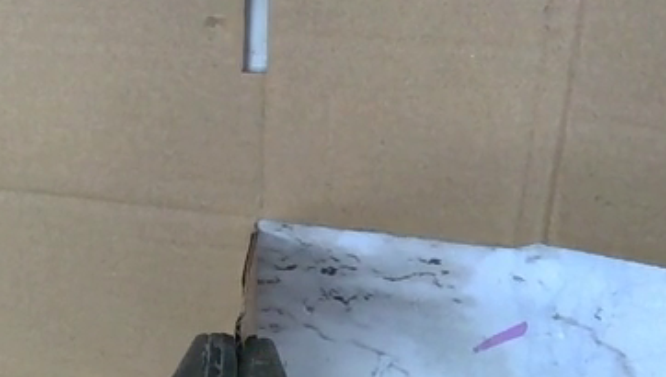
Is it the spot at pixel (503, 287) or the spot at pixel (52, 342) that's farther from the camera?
The spot at pixel (52, 342)

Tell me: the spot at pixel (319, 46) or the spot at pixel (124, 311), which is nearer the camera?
The spot at pixel (319, 46)

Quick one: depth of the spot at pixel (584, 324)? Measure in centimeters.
16.0 centimetres

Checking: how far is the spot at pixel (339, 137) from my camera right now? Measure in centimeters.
15.8 centimetres

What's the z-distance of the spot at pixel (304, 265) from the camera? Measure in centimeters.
16.8 centimetres

